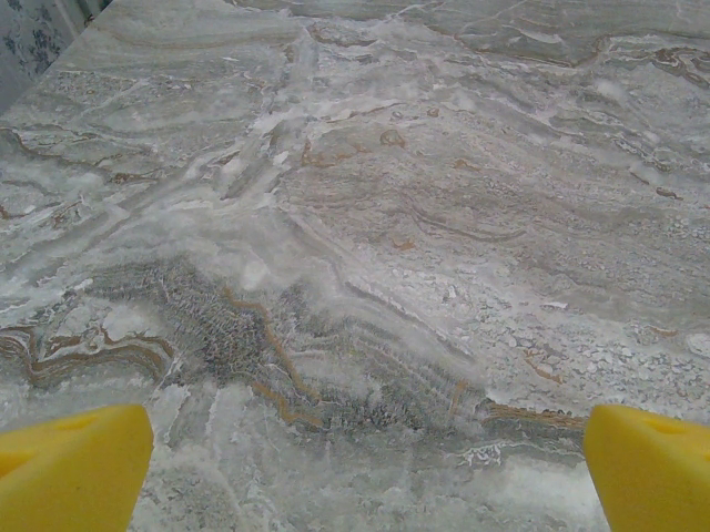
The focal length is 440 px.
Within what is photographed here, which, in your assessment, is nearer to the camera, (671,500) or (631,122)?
(671,500)

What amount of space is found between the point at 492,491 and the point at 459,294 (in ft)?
0.240

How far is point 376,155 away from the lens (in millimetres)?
230

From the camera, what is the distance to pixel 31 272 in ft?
0.623

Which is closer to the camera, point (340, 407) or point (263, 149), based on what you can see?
point (340, 407)

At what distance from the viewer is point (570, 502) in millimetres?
133

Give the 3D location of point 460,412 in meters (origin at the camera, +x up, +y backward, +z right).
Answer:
(-0.050, -0.150, 0.035)

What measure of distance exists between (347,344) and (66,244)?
0.141 metres

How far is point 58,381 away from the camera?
0.525 ft

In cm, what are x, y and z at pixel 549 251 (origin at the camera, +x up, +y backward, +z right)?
(0.7, -19.1, 8.3)

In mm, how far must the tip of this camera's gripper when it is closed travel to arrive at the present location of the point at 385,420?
59

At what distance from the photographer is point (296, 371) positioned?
0.160 meters

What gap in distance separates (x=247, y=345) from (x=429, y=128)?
15.5 centimetres

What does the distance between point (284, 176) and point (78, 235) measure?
10.1 cm

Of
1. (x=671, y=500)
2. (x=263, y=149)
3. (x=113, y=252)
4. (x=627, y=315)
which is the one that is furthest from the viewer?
(x=263, y=149)

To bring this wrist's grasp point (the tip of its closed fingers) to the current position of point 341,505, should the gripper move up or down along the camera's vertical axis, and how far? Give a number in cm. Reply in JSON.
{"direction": "down", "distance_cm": 3.9}

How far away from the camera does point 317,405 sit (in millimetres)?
153

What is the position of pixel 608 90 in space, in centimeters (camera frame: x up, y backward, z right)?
(10.7, -26.1, 15.1)

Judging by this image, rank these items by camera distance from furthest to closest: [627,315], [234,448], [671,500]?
1. [627,315]
2. [234,448]
3. [671,500]

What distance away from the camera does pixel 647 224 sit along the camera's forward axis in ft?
0.649

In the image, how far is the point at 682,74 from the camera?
269 mm

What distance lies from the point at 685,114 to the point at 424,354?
0.712 feet

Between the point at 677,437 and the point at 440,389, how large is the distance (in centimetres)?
8.7

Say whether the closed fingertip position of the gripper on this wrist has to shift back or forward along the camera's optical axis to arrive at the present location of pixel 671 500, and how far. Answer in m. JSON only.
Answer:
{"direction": "back", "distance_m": 0.025}

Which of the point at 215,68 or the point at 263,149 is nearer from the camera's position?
the point at 263,149

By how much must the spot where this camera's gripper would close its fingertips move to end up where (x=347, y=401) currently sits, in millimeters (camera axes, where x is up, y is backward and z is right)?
(-13, -60, -6)

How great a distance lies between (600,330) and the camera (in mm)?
167
